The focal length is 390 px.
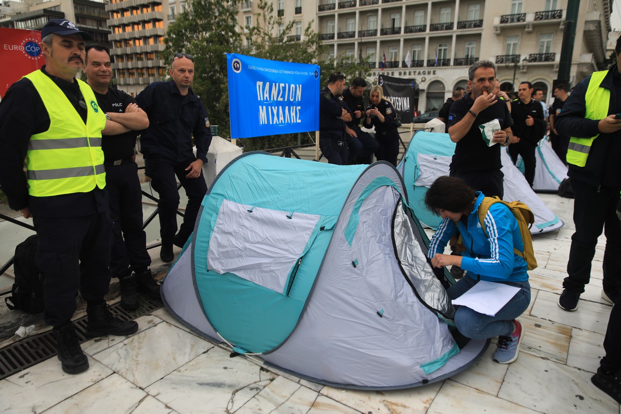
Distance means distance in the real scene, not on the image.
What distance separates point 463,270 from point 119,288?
3.36 meters

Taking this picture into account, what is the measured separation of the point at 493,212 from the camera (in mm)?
2355

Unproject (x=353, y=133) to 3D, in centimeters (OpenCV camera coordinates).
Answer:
(68, -116, 610)

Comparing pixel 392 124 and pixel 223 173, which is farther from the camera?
pixel 392 124

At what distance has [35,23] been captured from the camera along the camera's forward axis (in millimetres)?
66062

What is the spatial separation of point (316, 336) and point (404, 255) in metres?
0.94

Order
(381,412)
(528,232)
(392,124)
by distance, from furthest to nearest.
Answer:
(392,124) → (528,232) → (381,412)

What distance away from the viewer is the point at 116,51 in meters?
59.7

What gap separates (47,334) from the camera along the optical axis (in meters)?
2.79

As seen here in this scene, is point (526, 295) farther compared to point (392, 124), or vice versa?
point (392, 124)

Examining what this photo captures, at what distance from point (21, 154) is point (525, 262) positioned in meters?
3.10

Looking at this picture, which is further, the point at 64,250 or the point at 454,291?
the point at 454,291

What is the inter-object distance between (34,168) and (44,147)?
14cm

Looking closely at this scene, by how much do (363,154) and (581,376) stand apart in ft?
14.9

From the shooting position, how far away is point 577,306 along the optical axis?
128 inches

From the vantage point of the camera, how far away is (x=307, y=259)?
2389mm

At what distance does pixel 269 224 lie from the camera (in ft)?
8.50

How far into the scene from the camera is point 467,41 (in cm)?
3288

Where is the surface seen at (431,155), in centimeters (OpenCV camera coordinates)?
(162, -70, 518)

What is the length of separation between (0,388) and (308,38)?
17386 millimetres

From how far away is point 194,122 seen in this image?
3.73 m

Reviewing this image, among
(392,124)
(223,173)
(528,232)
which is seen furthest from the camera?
(392,124)

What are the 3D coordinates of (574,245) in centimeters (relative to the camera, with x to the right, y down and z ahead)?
(213, 31, 312)
